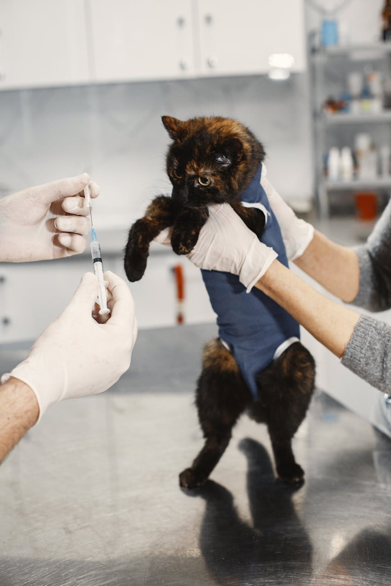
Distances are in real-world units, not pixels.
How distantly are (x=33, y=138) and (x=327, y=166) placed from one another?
175 cm

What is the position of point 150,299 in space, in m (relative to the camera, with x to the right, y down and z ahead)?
(-0.23, 0.04, 2.79)

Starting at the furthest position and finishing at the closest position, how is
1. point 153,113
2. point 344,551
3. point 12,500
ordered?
point 153,113, point 12,500, point 344,551

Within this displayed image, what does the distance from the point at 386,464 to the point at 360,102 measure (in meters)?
2.43

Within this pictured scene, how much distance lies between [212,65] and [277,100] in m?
0.61

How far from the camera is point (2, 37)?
2723mm

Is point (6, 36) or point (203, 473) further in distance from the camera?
point (6, 36)

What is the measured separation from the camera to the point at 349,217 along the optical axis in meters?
3.33

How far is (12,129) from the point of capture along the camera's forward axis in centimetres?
321

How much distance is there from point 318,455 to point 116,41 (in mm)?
2396

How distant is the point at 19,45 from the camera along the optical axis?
2.74 m

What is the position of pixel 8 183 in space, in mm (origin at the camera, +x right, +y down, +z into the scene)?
(-1122, -657, 3227)

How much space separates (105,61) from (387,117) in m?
1.53

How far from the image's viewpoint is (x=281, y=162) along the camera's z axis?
3342 mm

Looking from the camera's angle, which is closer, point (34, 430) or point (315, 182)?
point (34, 430)

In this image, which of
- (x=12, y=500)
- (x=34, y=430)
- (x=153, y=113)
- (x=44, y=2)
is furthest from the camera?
(x=153, y=113)

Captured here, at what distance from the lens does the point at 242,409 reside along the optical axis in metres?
1.06

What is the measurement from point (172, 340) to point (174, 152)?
0.87 meters

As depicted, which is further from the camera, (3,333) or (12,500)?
(3,333)

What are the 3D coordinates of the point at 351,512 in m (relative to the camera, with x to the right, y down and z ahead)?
(0.27, 0.38, 0.92)

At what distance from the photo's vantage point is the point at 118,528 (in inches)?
35.6

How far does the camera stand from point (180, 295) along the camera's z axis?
9.00 ft

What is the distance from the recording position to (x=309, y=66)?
10.6 ft
